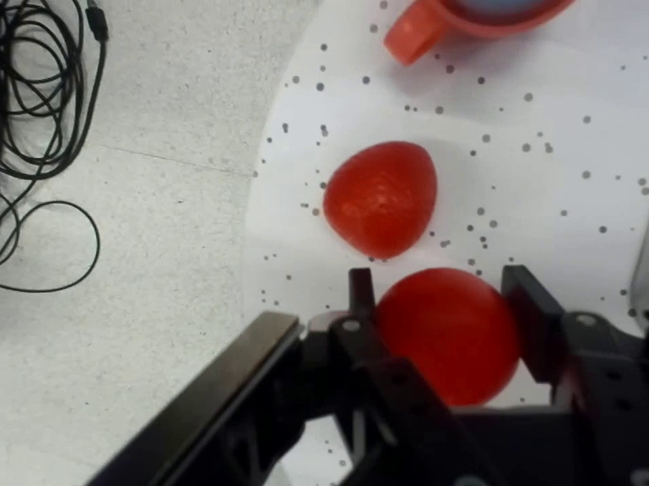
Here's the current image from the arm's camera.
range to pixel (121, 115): 82.9 cm
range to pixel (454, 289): 15.0 cm
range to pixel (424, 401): 8.9 cm
